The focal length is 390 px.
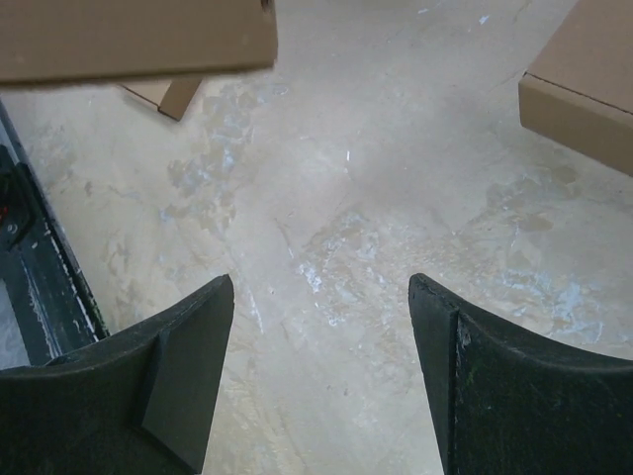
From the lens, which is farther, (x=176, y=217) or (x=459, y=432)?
(x=176, y=217)

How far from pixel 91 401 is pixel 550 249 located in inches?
10.75

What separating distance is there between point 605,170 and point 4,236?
0.730m

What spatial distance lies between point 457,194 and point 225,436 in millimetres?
288

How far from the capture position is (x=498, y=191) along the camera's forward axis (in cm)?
27.9

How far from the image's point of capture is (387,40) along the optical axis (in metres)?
0.345

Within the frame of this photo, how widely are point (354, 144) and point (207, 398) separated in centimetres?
26.9

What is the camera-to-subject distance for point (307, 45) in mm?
387

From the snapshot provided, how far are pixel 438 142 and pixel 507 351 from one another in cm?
25.8

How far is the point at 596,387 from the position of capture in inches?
1.90

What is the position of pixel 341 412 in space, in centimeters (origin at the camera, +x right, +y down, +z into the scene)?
(1.5, 13.2, 30.2)

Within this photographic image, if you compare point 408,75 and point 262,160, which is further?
point 262,160

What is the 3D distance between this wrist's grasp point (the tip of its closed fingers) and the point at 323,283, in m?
0.181

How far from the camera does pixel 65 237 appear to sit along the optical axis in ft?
1.706

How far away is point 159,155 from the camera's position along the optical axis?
46.0cm

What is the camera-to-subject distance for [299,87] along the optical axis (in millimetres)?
382

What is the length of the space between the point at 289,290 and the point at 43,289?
38.3 cm

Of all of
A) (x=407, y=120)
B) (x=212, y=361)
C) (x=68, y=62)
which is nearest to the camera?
(x=212, y=361)

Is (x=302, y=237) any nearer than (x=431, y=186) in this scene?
No

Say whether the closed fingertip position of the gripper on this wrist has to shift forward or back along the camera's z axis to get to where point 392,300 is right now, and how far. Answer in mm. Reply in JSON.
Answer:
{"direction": "forward", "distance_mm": 150}

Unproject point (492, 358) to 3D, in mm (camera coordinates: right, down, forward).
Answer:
(35, 24, 79)

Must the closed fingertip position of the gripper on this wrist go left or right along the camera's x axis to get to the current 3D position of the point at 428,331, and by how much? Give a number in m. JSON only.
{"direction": "right", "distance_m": 0.036}

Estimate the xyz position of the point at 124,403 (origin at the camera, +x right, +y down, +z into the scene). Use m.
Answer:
(-0.036, 0.029, 0.069)

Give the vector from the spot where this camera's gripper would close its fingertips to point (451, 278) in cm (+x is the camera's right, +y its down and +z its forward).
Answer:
(9.5, 1.0, 13.3)

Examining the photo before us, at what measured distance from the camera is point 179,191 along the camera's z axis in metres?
0.433

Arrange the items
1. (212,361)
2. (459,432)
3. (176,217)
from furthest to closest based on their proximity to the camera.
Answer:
1. (176,217)
2. (212,361)
3. (459,432)

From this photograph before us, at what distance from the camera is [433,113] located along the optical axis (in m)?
0.312
